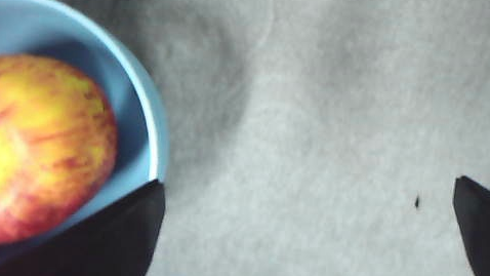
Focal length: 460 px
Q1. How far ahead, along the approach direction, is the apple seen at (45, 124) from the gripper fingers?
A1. About 45 millimeters.

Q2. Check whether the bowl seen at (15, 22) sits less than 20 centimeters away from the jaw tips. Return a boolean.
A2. True

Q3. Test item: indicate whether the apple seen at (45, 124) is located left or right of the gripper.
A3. Left.

